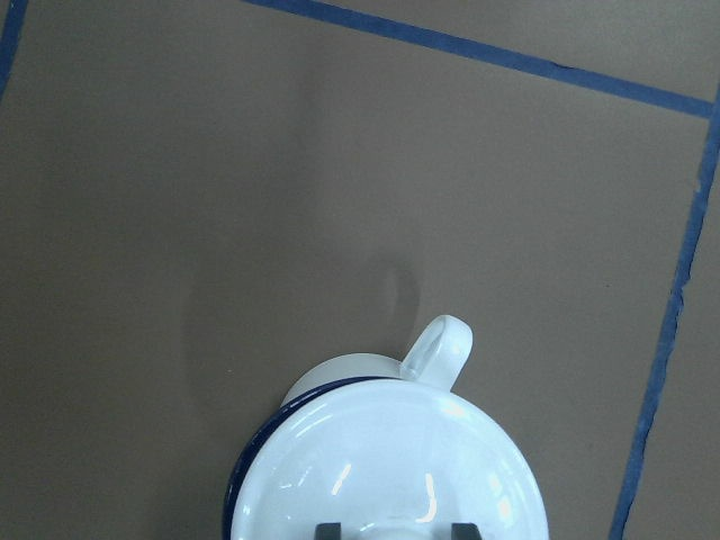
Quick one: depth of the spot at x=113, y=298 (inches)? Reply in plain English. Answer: Close to 11.4 inches.
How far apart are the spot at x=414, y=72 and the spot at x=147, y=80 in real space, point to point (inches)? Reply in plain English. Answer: Close to 5.8 inches.
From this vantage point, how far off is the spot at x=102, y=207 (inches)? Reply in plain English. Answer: Roughly 11.4 inches from the viewpoint.
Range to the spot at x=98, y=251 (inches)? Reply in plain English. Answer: 11.4 inches or so.
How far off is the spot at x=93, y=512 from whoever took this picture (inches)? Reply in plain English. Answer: Close to 11.4 inches.
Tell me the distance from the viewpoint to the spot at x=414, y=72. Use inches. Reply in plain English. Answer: 11.6 inches or so.
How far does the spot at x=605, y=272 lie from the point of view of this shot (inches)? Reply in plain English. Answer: Its depth is about 11.8 inches.
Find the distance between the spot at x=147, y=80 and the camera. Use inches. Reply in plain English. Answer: It's roughly 11.4 inches from the lens.
